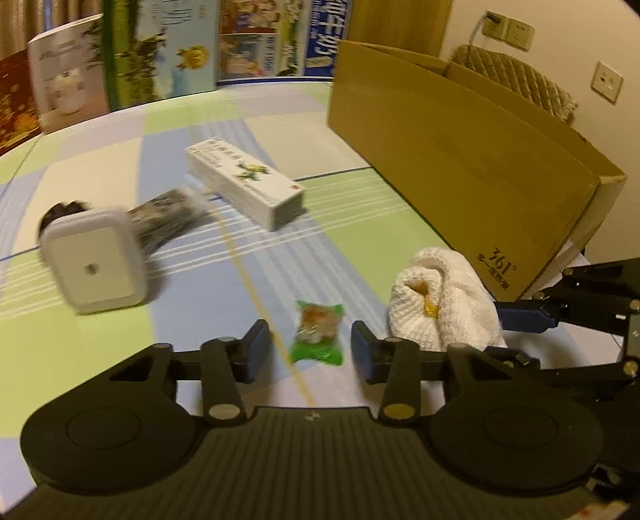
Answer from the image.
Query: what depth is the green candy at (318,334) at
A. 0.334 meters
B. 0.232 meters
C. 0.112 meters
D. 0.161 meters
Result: D.
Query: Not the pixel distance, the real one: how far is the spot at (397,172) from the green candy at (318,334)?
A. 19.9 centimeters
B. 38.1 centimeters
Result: A.
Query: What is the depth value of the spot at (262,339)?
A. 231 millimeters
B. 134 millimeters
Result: B.
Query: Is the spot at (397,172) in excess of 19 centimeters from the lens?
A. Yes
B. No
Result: A.
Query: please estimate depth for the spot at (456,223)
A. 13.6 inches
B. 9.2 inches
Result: B.
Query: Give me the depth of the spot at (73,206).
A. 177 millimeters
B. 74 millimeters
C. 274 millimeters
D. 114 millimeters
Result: A.
